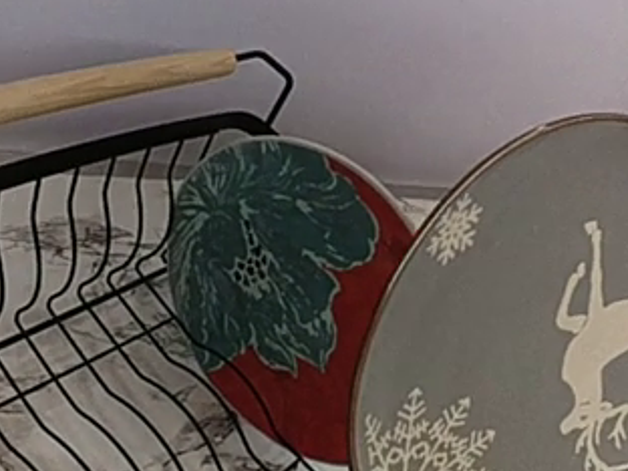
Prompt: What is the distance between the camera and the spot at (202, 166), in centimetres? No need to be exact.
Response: 42 centimetres.

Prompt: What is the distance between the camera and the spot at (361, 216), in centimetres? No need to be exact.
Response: 37 centimetres.

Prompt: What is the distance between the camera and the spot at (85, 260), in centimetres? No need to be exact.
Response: 50 centimetres.

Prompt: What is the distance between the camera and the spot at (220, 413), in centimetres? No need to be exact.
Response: 47 centimetres.

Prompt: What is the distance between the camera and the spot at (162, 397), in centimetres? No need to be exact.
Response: 46 centimetres.

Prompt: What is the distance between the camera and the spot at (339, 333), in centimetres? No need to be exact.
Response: 41 centimetres.

